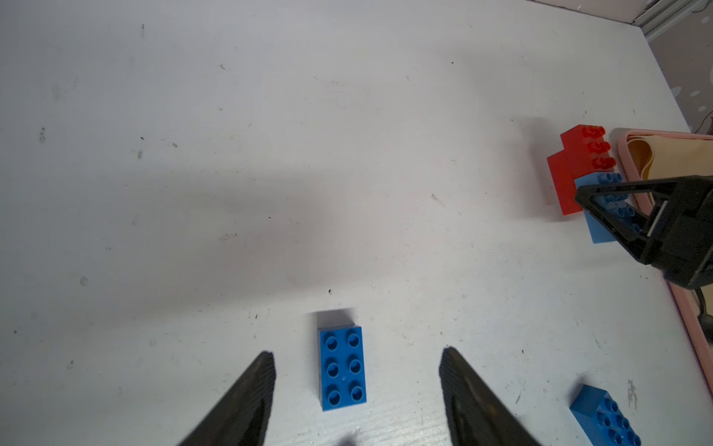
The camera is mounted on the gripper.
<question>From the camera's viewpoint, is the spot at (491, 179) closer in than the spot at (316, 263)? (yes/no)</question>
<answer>no</answer>
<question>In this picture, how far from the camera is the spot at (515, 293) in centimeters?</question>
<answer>~25.7 cm</answer>
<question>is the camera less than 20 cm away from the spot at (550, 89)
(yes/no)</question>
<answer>no</answer>
